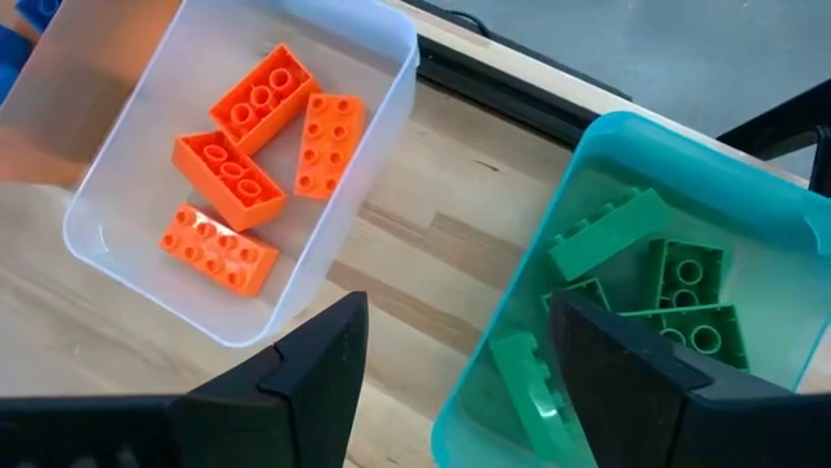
Compared with the jaws, the green studded plastic brick near (684, 264) is off to the right.
Along the tool axis, the orange-red block near (231, 258) sits beyond the tool tip by 13.4 cm.
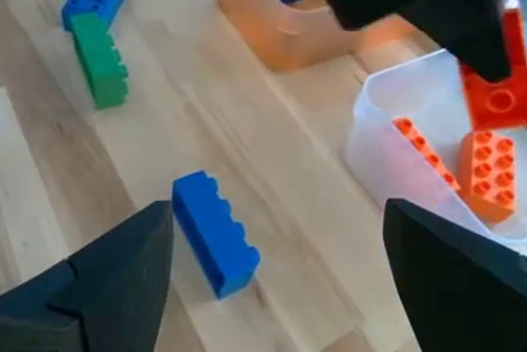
Compared with the jaws, the orange bin near (295, 37) is off to the right.
Along the tool axis, the green block near (105, 68) sits beyond the tool tip by 20.2 cm.
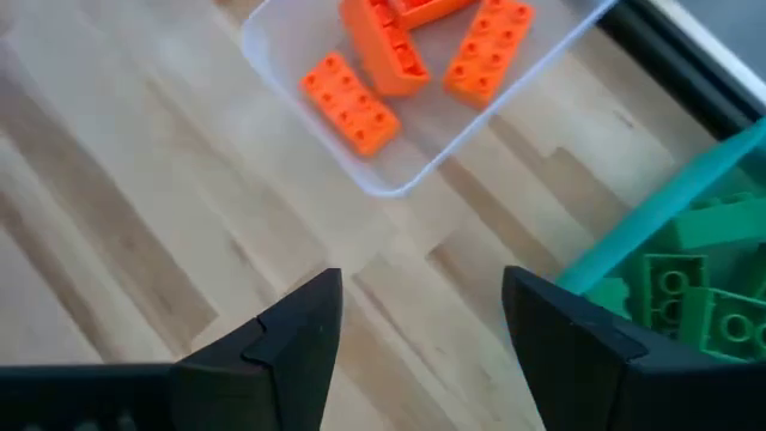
Compared with the jaws, the green block near (724, 316) is off to the right.
Along the tool axis, the green block near (724, 316) sits beyond the tool tip by 6.9 cm.
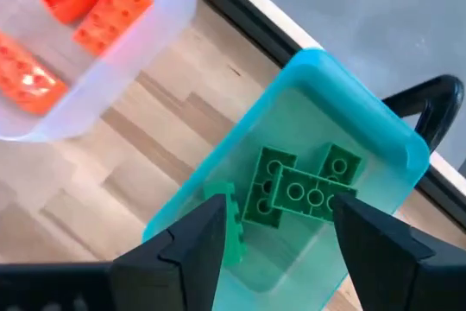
Compared with the jaws, the green block near (304, 193) is off to the right.
Along the tool axis, the orange-red block near (6, 65) sits beyond the tool tip by 12.5 cm.
